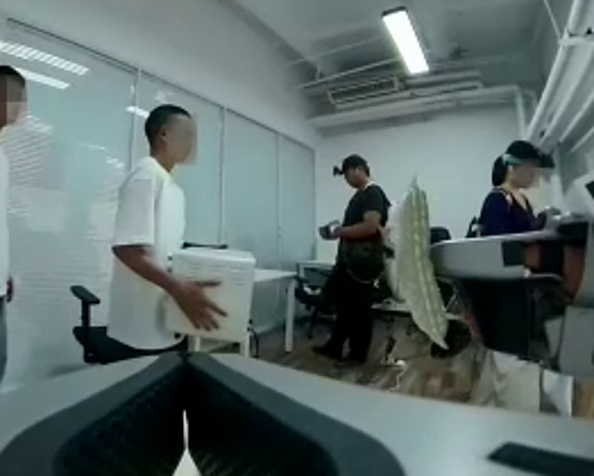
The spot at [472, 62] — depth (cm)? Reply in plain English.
The range from the camera to the spot at [472, 62] is 377.0 centimeters.
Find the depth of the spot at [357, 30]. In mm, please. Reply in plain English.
The camera is separated from the spot at [357, 30] by 3640 millimeters.
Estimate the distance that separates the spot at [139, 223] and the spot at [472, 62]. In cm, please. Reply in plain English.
The actual distance between the spot at [139, 223] and the spot at [472, 62] is close to 428.4 centimeters.
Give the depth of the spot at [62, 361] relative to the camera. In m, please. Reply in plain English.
In this image, the depth of the spot at [62, 361] is roughly 1.849 meters.
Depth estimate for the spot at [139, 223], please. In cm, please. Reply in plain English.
The camera is separated from the spot at [139, 223] by 98.7 centimeters.
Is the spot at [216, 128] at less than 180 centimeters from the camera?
no
